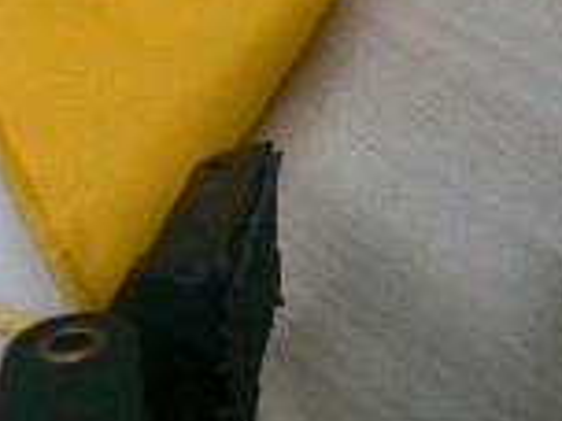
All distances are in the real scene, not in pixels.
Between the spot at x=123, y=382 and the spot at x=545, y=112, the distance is 3.4 inches.
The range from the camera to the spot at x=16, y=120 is 5.3 inches.
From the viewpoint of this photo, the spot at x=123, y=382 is 2.6 inches away.
